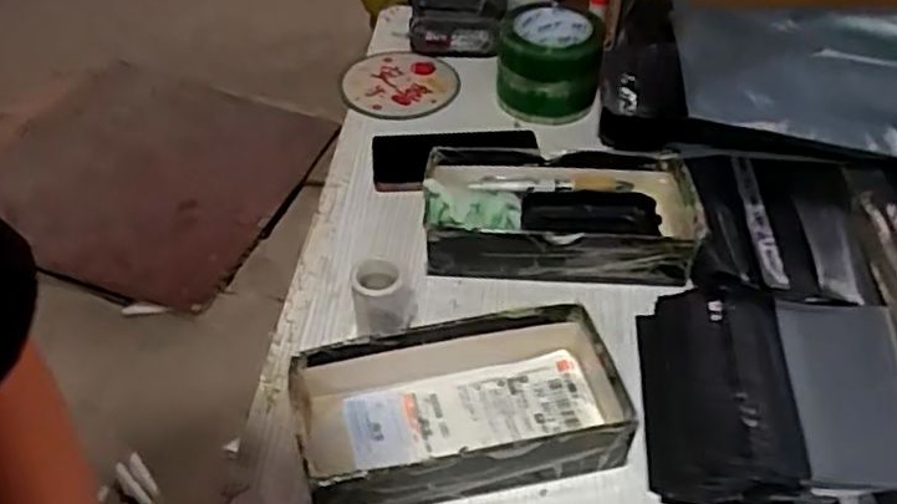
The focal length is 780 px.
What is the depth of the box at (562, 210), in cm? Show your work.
Endpoints: (423, 210), (705, 223)
True size ~ 24.4 cm
Apparent size = sqrt((705 - 423)**2 + (223 - 210)**2) = 282 px
Depth = focal length * true size / apparent size = 780 * 24.4 / 282 = 67.5 cm
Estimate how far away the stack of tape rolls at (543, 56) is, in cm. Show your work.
Endpoints: (552, 3), (552, 124)
True size ~ 12.9 cm
Apparent size = 124 - 3 = 121 px
Depth = focal length * true size / apparent size = 780 * 12.9 / 121 = 83.2 cm
